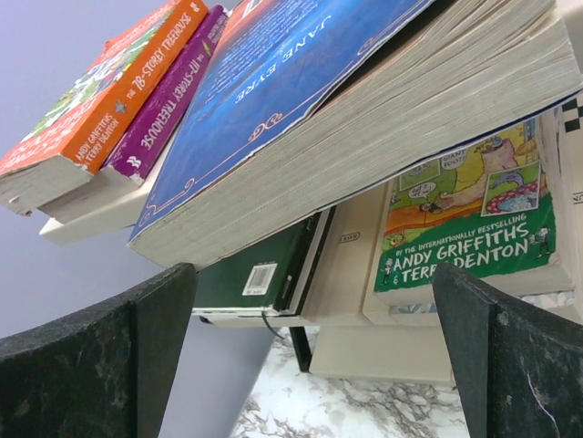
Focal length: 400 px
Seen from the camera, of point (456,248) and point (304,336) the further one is point (304,336).
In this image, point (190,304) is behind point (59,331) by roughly 5.8 centimetres.
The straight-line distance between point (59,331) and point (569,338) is 10.5 centimetres.
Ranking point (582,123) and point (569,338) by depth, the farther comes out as point (582,123).
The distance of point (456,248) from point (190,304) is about 18.5 centimetres.
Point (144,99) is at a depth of 29.3 centimetres.
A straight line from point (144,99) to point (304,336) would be 45.9 centimetres long.
